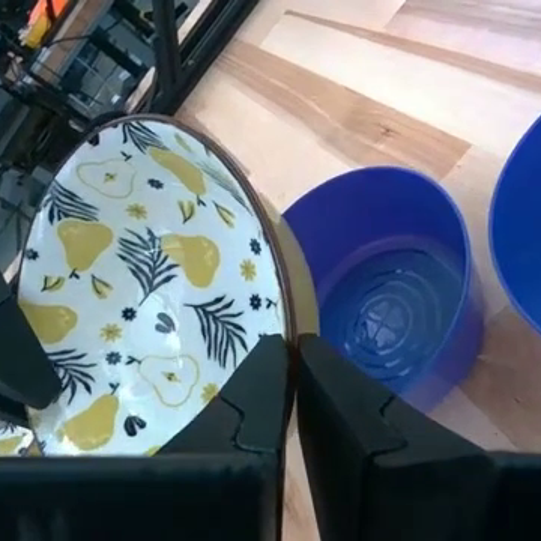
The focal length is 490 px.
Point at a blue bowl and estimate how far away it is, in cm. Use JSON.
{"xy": [376, 224], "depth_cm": 24.9}
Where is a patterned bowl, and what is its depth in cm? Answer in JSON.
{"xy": [157, 292], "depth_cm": 18.8}
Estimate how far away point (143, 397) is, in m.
0.18
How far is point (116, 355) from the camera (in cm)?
19.3
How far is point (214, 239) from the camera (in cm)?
16.4
